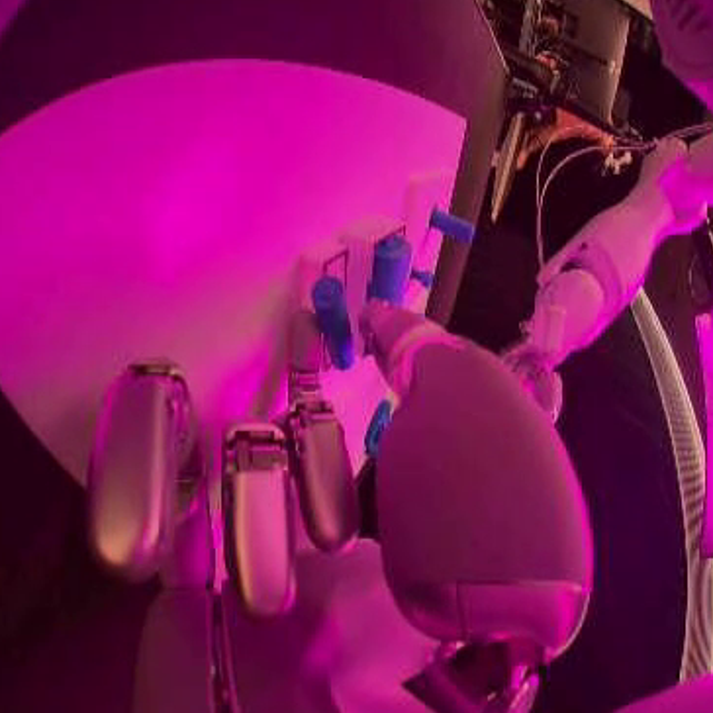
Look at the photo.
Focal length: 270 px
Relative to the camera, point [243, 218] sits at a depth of 0.085 m.
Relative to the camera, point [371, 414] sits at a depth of 0.327 m.
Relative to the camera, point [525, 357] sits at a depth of 0.345 m.
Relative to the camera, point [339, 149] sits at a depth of 0.112 m.
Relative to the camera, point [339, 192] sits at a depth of 0.125 m.
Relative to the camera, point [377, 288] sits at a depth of 0.149 m.
